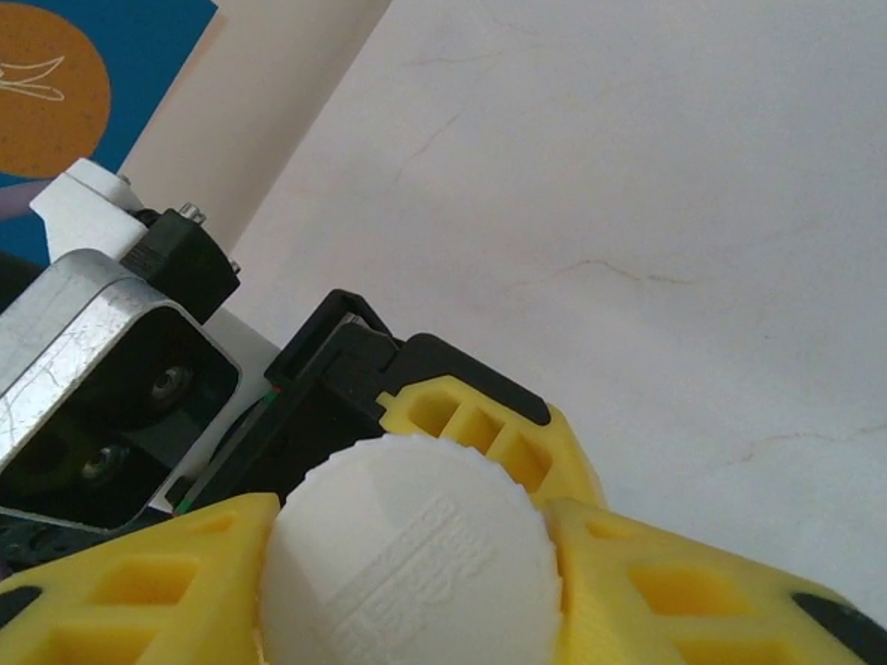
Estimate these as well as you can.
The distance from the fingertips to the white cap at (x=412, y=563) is 19mm.
